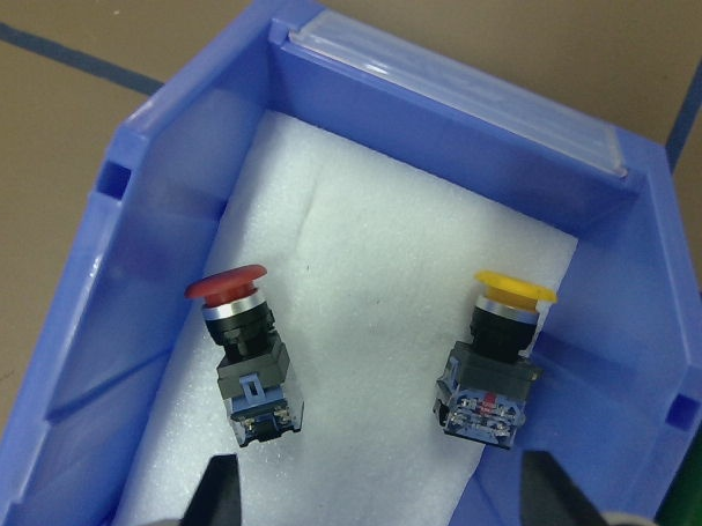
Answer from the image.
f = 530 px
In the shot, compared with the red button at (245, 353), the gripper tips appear lower.
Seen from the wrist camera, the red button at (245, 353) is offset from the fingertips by 5.3 cm left.
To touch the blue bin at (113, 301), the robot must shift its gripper 8.9 cm left, 4.7 cm up and 3.0 cm forward.
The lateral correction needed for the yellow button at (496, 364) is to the right.
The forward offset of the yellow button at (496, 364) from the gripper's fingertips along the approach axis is 8.6 cm.
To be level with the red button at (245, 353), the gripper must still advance 8.4 cm.
